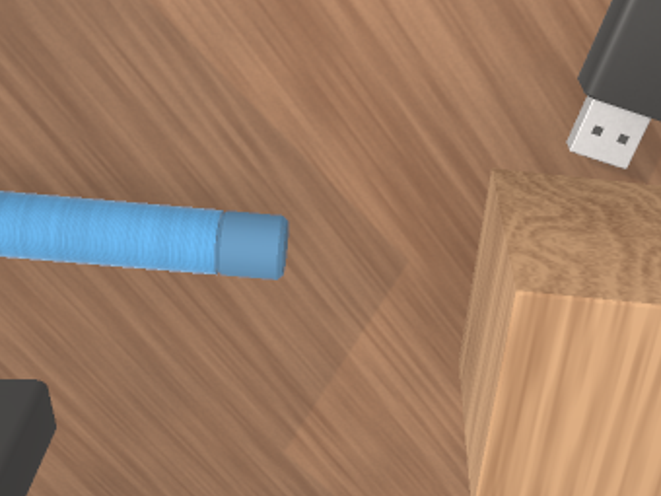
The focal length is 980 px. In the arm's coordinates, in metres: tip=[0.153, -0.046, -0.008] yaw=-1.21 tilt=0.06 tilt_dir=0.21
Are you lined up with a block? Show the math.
Block: at (617, 354)
Going straight down, the gripper lands at: (403, 121)
Gap right in the image ≈ 0.035 m
Gap up in the image ≈ -0.022 m
Image right, in the arm's axes = (cos(yaw), sin(yaw)) = (cos(-1.21), sin(-1.21)) = (0.353, -0.936)
Image up, in the arm's axes = (-sin(yaw), cos(yaw)) = (0.936, 0.353)
Move = gap right * image right + gap up * image up = 0.035 * (0.353, -0.936) + (-0.022) * (0.936, 0.353) = (-0.008, -0.041) m
Goal = tip + move = (0.153, -0.046) + (-0.008, -0.041) = (0.145, -0.087) m
Length of the move = sqrt((-0.008)^2 + (-0.041)^2) = 0.042 m
Lined up (within 0.02 m)? 0.042 >= 0.02, so no
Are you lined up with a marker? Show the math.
Marker: at (34, 226)
Going straight down, the gripper lands at: (403, 121)
Gap right in the image ≈ -0.071 m
Gap up in the image ≈ -0.017 m
Image right, in the arm's axes = (cos(yaw), sin(yaw)) = (cos(-1.21), sin(-1.21)) = (0.353, -0.936)
Image up, in the arm's axes = (-sin(yaw), cos(yaw)) = (0.936, 0.353)
Move = gap right * image right + gap up * image up = -0.071 * (0.353, -0.936) + (-0.017) * (0.936, 0.353) = (-0.041, 0.060) m
Goal = tip + move = (0.153, -0.046) + (-0.041, 0.060) = (0.112, 0.014) m
Length of the move = sqrt((-0.041)^2 + 0.060^2) = 0.073 m
Lined up (within 0.02 m)? 0.073 >= 0.02, so no
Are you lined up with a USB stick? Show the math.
USB stick: at (644, 53)
Going straight down, the gripper lands at: (403, 121)
Gap right in the image ≈ 0.043 m
Gap up in the image ≈ 0.018 m
Image right, in the arm's axes = (cos(yaw), sin(yaw)) = (cos(-1.21), sin(-1.21)) = (0.353, -0.936)
Image up, in the arm's axes = (-sin(yaw), cos(yaw)) = (0.936, 0.353)
Move = gap right * image right + gap up * image up = 0.043 * (0.353, -0.936) + 0.018 * (0.936, 0.353) = (0.032, -0.034) m
Goal = tip + move = (0.153, -0.046) + (0.032, -0.034) = (0.185, -0.080) m
Length of the move = sqrt(0.032^2 + (-0.034)^2) = 0.047 m
Lined up (within 0.02 m)? 0.047 >= 0.02, so no
